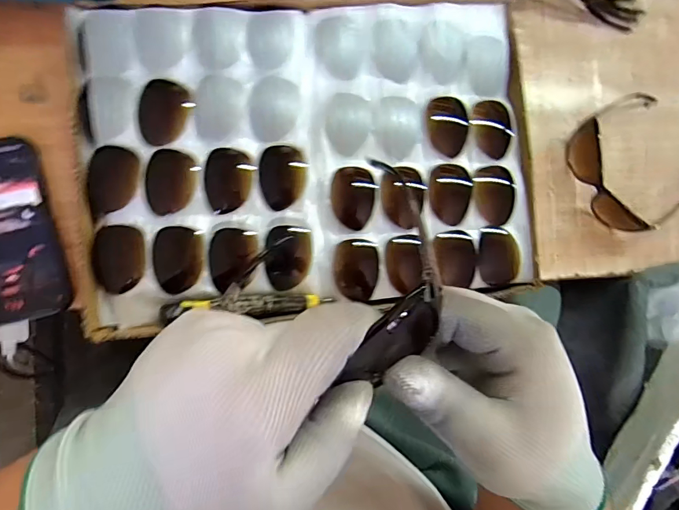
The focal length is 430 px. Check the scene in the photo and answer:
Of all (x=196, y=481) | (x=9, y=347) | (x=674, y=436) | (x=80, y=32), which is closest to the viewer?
(x=196, y=481)

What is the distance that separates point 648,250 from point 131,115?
58.4cm

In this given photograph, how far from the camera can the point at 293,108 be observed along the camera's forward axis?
413 mm

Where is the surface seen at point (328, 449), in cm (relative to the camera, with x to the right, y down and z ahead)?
(-0.4, 7.8, 17.2)

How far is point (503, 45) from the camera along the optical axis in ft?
1.455

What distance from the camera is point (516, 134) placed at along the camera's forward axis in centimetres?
44.4

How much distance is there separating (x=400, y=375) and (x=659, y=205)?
0.504 m

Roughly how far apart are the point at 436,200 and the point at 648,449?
1.103ft

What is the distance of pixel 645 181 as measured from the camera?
51.9 centimetres

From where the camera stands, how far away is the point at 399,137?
0.426m

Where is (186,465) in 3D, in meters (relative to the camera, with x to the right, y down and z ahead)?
(-0.052, 0.072, 0.147)

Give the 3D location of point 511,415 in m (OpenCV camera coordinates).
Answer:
(0.078, 0.073, 0.195)

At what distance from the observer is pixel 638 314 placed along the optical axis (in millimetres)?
505

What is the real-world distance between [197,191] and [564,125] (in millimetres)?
419

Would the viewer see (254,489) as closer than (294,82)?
Yes

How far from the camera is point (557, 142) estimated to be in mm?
509

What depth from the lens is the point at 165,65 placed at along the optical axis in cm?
39.1

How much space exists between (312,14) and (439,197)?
0.227 metres

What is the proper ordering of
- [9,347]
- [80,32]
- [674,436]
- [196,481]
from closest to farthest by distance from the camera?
[196,481] → [80,32] → [674,436] → [9,347]

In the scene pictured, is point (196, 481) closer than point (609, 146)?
Yes

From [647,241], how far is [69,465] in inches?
23.56

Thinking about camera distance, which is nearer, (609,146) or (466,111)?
(466,111)

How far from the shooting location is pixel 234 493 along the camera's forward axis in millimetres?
146
